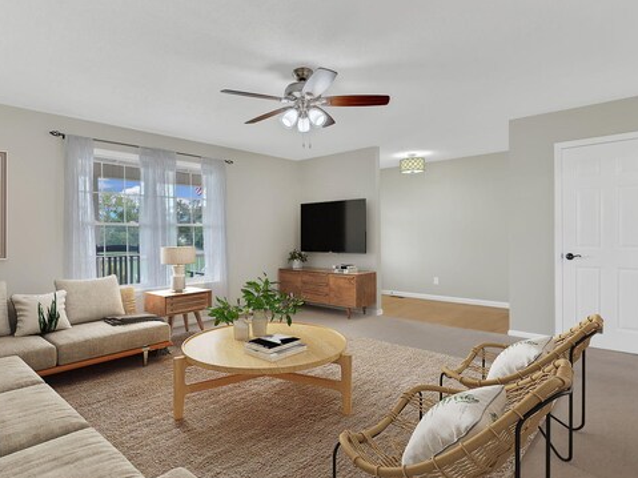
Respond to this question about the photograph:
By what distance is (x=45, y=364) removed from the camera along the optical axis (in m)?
2.91

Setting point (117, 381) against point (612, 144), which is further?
point (612, 144)

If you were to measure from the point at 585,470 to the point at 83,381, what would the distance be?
3.45 metres

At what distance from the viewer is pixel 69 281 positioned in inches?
145

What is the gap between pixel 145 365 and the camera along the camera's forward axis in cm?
351

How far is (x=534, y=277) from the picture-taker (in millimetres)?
4564

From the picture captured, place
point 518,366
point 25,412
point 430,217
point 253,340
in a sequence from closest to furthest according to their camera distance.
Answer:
point 25,412 < point 518,366 < point 253,340 < point 430,217

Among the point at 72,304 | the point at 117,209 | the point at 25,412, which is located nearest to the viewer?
the point at 25,412

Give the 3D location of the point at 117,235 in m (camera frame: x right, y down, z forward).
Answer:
(-2.42, -0.05, 4.55)

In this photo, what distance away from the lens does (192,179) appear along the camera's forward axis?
5353mm

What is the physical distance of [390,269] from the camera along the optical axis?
316 inches

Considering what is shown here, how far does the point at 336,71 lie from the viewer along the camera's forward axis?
3.11 m

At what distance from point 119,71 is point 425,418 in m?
3.18

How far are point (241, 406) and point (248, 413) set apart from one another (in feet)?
0.36

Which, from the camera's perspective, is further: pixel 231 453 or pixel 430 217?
pixel 430 217

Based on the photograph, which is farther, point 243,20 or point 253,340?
point 253,340

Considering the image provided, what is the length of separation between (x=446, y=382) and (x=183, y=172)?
13.3ft

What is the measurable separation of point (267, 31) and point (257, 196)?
3.81 m

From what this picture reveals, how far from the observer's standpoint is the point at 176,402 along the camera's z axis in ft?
8.28

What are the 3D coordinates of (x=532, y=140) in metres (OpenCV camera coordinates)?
(2.34, -1.10, 4.51)

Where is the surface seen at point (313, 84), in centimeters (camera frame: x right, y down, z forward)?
(-5, -113, 285)

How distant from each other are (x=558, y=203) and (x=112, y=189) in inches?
197

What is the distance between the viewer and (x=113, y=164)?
14.9 ft
